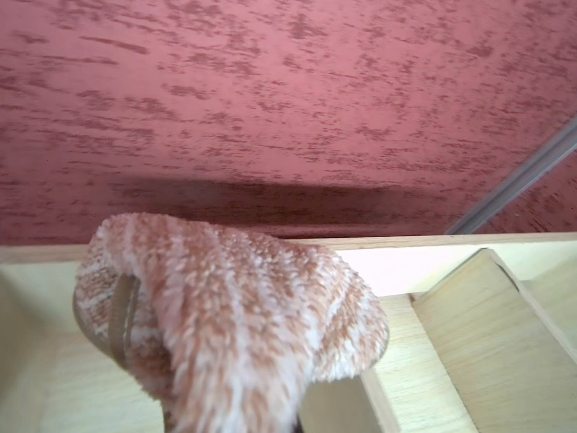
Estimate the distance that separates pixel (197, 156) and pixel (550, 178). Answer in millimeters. 769 millimetres
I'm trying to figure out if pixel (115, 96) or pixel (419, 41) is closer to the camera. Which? pixel (115, 96)
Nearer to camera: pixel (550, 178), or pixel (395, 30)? pixel (395, 30)
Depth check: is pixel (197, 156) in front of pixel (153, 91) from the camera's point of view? nope
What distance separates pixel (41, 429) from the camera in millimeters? 163 millimetres
